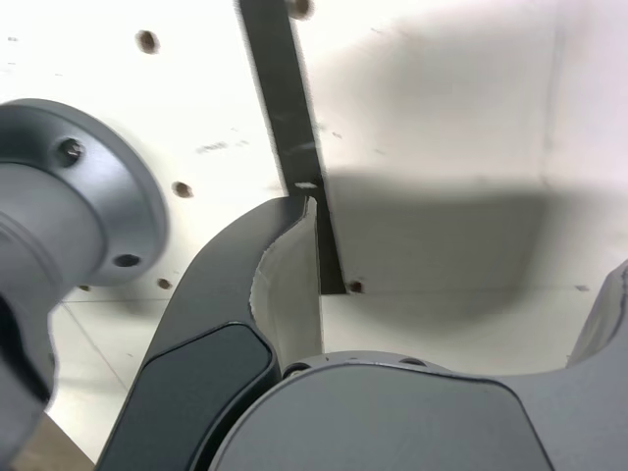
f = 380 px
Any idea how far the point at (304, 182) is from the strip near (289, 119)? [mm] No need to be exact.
30 millimeters
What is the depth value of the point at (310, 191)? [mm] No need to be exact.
180 millimeters
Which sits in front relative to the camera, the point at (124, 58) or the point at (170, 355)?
the point at (170, 355)
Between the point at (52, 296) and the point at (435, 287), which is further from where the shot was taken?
the point at (435, 287)
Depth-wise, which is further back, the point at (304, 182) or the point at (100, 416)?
the point at (100, 416)
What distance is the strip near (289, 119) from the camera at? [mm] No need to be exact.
162 millimeters
